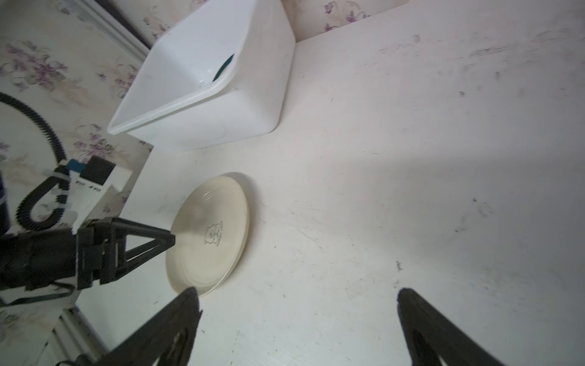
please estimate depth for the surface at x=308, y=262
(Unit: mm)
278 millimeters.

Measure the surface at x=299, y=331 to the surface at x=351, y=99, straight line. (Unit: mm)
331 millimeters.

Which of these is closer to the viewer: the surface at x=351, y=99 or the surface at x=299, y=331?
The surface at x=299, y=331.

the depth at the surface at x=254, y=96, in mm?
345 millimeters.

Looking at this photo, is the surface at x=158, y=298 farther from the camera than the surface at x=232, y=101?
Yep.

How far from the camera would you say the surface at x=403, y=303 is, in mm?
93 millimeters.

